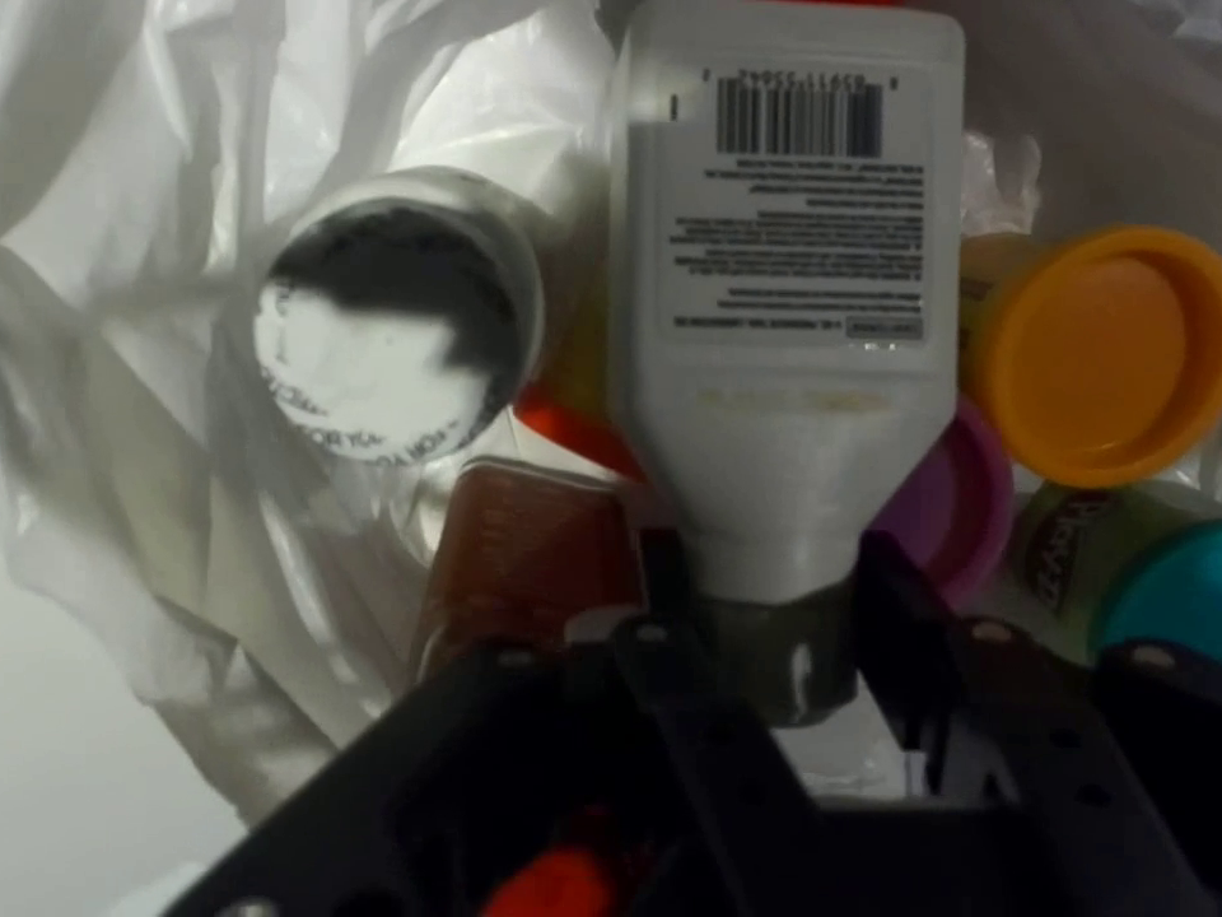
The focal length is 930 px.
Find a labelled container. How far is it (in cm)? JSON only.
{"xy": [1106, 320], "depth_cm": 18.2}
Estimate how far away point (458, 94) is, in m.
0.205
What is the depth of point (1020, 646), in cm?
12.5
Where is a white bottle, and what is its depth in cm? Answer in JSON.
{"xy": [789, 116], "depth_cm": 13.4}
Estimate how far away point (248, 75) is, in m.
0.170
